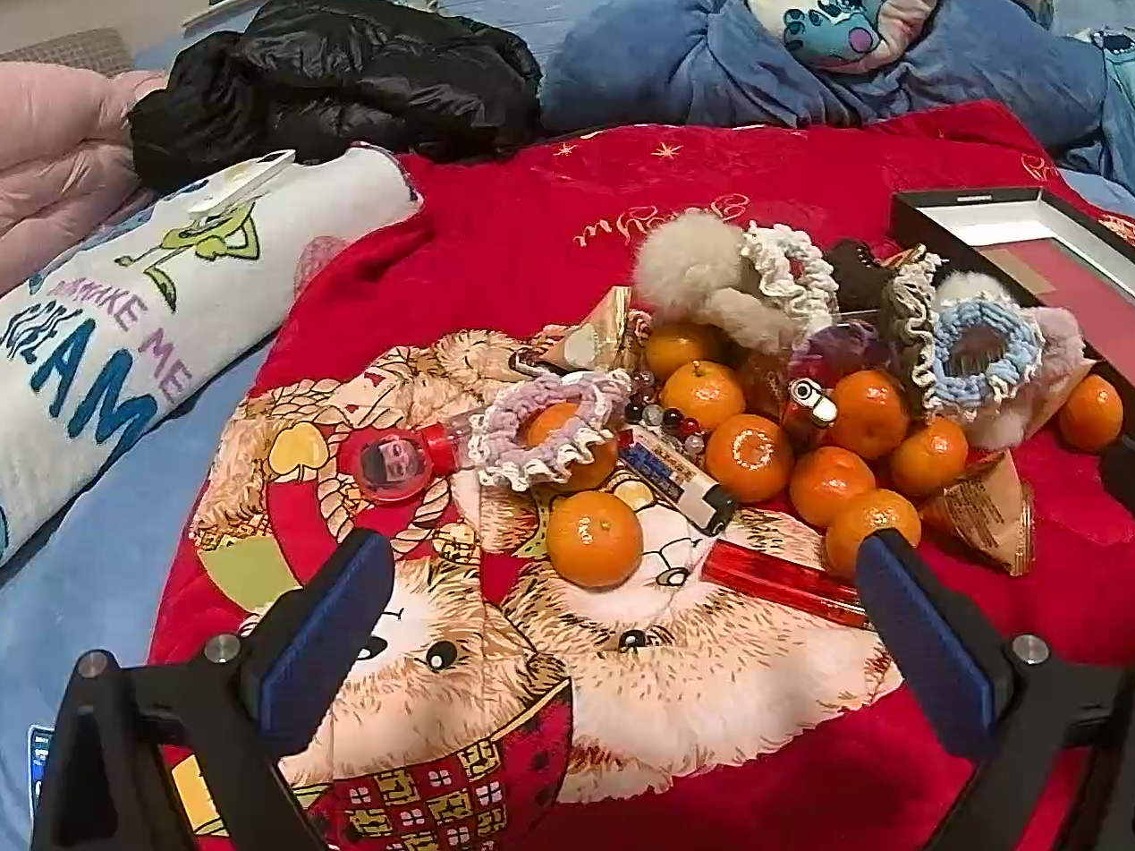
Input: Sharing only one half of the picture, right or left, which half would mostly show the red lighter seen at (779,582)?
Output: Right.
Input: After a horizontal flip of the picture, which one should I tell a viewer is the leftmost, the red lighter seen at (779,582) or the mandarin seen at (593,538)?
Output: The red lighter.
